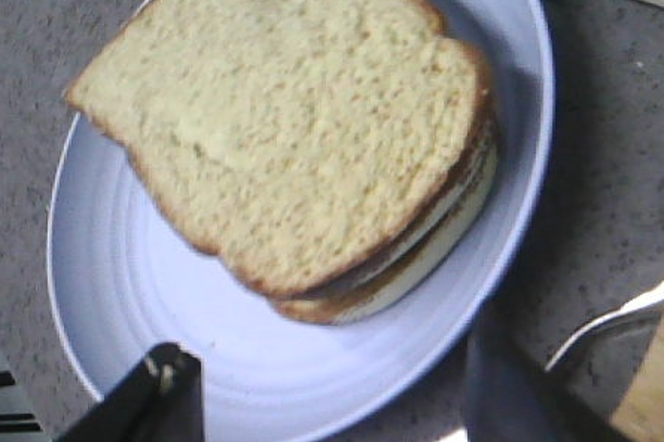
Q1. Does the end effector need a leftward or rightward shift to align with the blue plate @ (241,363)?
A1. left

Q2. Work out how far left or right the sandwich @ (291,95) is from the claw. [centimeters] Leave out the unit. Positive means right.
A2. -1.1

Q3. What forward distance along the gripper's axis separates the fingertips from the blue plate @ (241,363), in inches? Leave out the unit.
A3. 5.2

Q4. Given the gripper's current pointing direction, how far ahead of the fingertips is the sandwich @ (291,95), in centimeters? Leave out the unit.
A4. 12.7

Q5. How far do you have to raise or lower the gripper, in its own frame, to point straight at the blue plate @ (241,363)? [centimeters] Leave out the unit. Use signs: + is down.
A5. 8.5

